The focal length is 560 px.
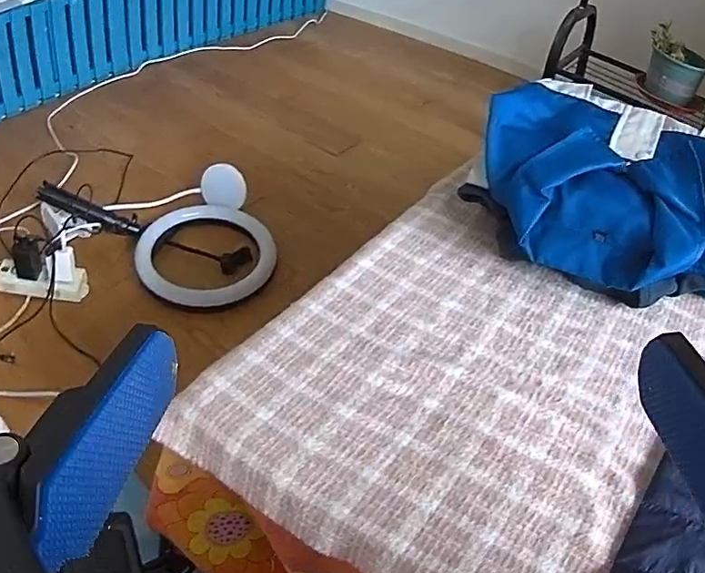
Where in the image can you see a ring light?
[204, 254]

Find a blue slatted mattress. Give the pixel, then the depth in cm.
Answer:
[71,46], 131.0 cm

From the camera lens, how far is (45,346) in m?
0.79

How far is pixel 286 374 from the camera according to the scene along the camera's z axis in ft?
1.55

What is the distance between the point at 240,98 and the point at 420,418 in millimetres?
1220

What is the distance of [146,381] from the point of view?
108 mm

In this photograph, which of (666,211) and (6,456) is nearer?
(6,456)

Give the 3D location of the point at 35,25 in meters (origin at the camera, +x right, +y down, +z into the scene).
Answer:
(-0.858, -0.631, 1.185)

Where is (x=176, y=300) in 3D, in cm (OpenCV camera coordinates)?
(-28.4, 2.9, 88.3)

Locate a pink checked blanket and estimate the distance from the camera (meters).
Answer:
(445, 417), 0.437 meters

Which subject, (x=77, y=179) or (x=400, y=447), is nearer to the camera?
(x=400, y=447)

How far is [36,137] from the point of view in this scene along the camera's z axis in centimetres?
120.7

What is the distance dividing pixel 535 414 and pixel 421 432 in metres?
0.09

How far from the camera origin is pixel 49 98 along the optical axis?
52.95 inches

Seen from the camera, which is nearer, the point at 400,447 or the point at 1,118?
the point at 400,447

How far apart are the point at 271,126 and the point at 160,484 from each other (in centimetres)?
102.7

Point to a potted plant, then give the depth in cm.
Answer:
(678, 67), 103.2 cm

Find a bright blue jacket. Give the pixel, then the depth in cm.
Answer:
(619,200), 51.2 cm

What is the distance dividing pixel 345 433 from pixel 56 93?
1396 millimetres

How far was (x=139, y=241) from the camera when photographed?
0.96m

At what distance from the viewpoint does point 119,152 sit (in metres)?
1.20

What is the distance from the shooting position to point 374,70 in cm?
164.5
